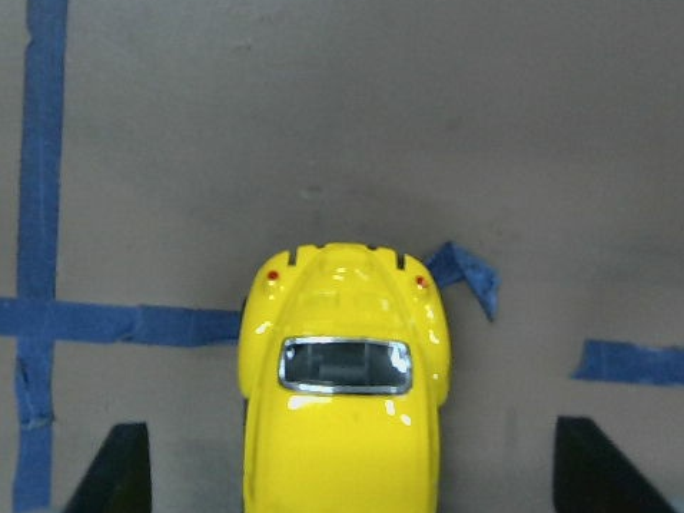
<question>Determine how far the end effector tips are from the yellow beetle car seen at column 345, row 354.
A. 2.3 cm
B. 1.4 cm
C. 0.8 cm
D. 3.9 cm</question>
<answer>D</answer>
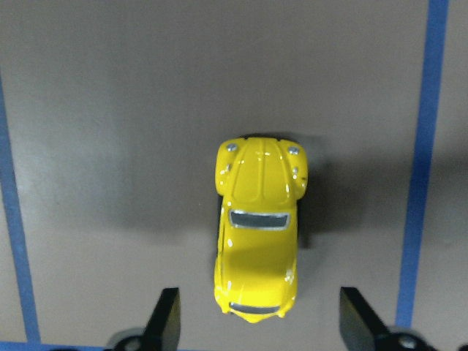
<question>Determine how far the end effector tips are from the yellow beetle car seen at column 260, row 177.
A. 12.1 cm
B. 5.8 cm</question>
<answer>B</answer>
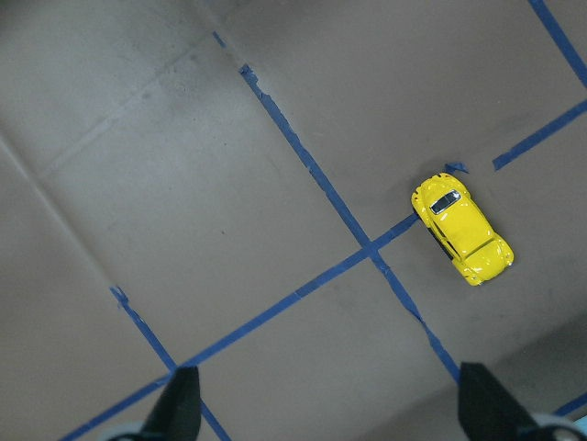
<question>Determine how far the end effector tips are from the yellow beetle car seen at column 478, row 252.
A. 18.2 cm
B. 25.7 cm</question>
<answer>B</answer>
